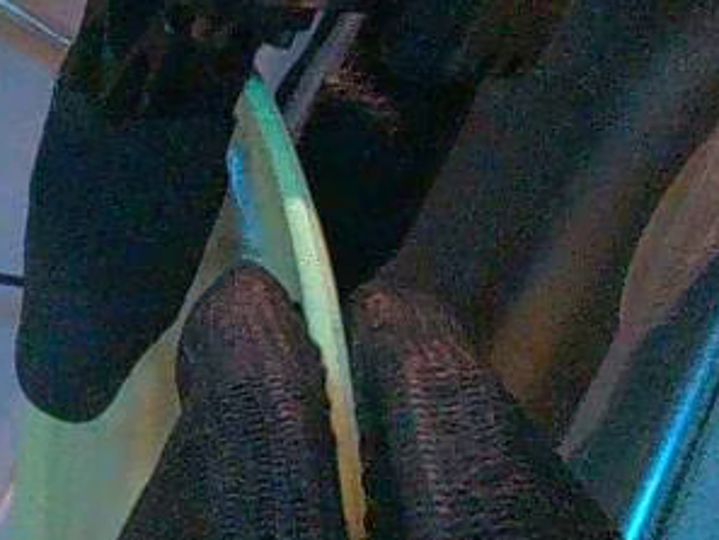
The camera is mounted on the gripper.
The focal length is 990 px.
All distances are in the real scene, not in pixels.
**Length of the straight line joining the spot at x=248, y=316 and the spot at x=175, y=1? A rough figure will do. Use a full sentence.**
The 3D distance between the spot at x=248, y=316 and the spot at x=175, y=1 comes to 2 in.

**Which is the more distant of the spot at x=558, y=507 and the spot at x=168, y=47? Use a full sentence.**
In this photo, of the spot at x=558, y=507 and the spot at x=168, y=47, the more distant one is the spot at x=168, y=47.

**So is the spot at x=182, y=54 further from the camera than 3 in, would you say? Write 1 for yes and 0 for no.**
1

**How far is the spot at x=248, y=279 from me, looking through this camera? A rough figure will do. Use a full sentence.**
Seen from the camera, the spot at x=248, y=279 lies at a depth of 4 in.

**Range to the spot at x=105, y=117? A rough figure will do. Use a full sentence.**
From the look of it, the spot at x=105, y=117 is 6 in from the camera.

